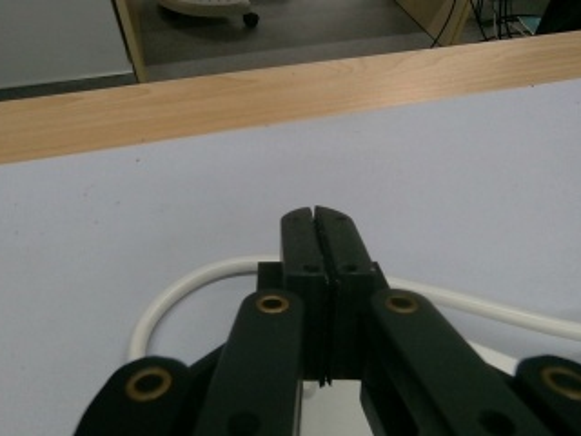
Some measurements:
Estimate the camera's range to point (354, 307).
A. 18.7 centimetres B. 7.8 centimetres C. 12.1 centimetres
B
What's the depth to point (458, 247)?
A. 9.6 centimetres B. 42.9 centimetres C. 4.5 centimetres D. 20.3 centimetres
D
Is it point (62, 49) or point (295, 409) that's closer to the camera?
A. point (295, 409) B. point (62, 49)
A
